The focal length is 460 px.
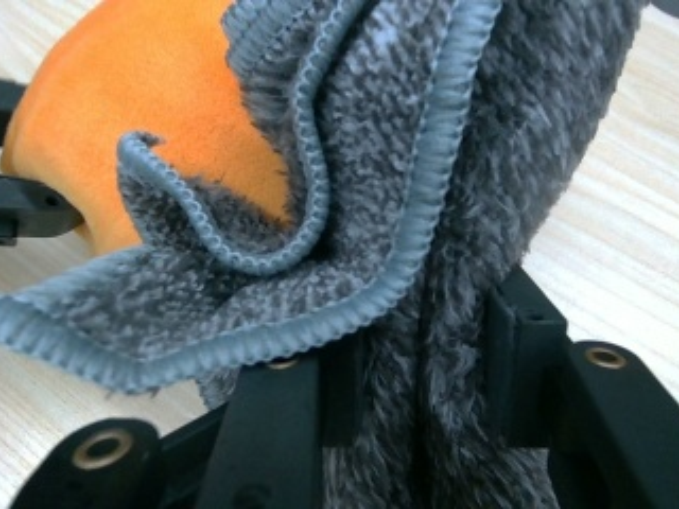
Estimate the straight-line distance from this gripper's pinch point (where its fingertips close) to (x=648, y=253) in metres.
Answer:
0.136

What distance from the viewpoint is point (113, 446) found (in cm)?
5.9

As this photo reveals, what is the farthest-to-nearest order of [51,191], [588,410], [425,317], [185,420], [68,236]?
[68,236], [185,420], [51,191], [425,317], [588,410]

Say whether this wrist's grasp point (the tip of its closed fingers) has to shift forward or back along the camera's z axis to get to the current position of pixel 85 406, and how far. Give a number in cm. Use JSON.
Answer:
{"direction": "forward", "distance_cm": 5.4}

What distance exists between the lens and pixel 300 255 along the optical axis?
0.083 metres

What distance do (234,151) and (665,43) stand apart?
0.250m

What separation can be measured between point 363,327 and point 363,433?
21 millimetres

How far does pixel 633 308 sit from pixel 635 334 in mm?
11

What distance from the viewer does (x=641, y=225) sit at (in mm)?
190

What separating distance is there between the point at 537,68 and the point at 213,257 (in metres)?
0.062

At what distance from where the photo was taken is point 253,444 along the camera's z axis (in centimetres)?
5.6

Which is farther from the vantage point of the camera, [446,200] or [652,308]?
[652,308]

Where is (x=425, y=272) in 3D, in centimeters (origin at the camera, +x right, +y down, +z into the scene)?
(1.5, 0.3, 7.9)

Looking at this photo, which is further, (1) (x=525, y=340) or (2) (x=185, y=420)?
(2) (x=185, y=420)

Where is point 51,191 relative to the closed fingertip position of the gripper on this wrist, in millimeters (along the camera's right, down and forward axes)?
(-91, -25, 12)

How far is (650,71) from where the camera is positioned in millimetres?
224

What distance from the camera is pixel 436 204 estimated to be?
0.071 meters

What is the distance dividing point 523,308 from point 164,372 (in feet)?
0.191

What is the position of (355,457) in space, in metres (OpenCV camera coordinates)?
(0.003, 0.037, 0.084)

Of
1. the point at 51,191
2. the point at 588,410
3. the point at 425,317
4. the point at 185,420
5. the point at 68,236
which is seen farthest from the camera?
the point at 68,236

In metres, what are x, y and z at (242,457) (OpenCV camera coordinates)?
(-0.011, 0.023, 0.054)

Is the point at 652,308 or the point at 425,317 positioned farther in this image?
the point at 652,308

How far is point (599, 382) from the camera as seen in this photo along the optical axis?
61mm

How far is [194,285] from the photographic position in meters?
0.083

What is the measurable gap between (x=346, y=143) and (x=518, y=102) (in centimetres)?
2.8

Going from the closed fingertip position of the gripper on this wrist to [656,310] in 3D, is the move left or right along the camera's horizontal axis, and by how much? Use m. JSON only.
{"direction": "right", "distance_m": 0.110}

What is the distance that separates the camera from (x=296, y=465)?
52 mm
